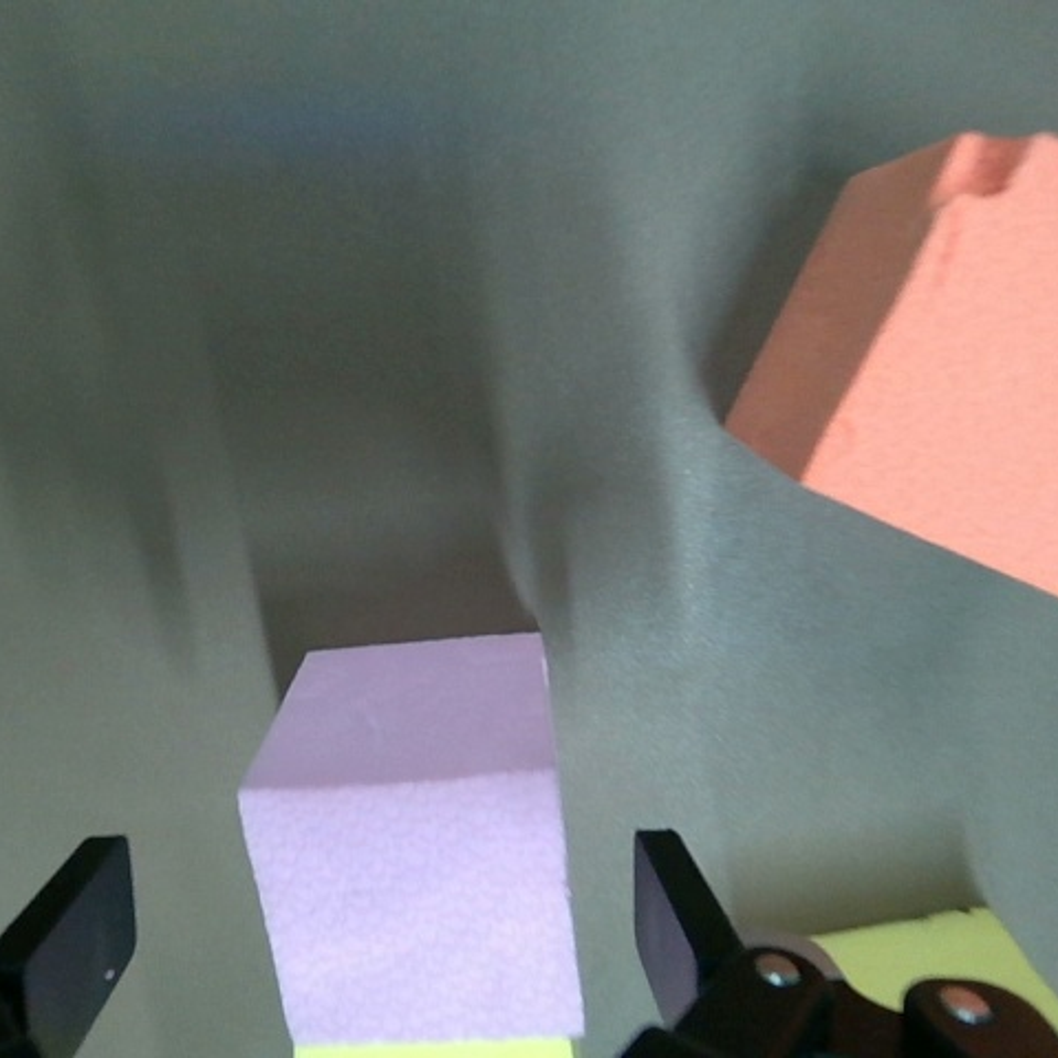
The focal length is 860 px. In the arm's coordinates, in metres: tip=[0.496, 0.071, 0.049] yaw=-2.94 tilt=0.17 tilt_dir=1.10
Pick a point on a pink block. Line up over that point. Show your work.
Pink block: pixel (417, 860)
Spot straight below the gripper: (385, 842)
Offset right in the image: about 0.008 m
Offset up in the image: about 0.005 m (measured parallel to the ground, though from here the point appears below the landing spot)
Image right, in the arm's axes = (cos(yaw), sin(yaw)) = (cos(-2.94), sin(-2.94)) = (-0.980, -0.200)
Image up, in the arm's axes = (-sin(yaw), cos(yaw)) = (0.200, -0.980)
Move = offset right * image right + offset up * image up = 0.008 * (-0.980, -0.200) + 0.005 * (0.200, -0.980) = (-0.007, -0.006) m
Target = tip + move = (0.496, 0.071) + (-0.007, -0.006) = (0.489, 0.065) m
Length of the move = sqrt((-0.007)^2 + (-0.006)^2) = 0.009 m
Lined up to begin with (within 0.02 m)? 0.009 < 0.02, so yes
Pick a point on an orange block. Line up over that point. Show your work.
Orange block: pixel (964, 408)
Spot straight below the gripper: (385, 842)
Offset right in the image: about 0.093 m
Offset up in the image: about 0.084 m
Image right, in the arm's axes = (cos(yaw), sin(yaw)) = (cos(-2.94), sin(-2.94)) = (-0.980, -0.200)
Image up, in the arm's axes = (-sin(yaw), cos(yaw)) = (0.200, -0.980)
Move = offset right * image right + offset up * image up = 0.093 * (-0.980, -0.200) + 0.084 * (0.200, -0.980) = (-0.074, -0.101) m
Target = tip + move = (0.496, 0.071) + (-0.074, -0.101) = (0.422, -0.030) m
Length of the move = sqrt((-0.074)^2 + (-0.101)^2) = 0.125 m
Lined up to begin with (within 0.02 m)? 0.125 >= 0.02, so no
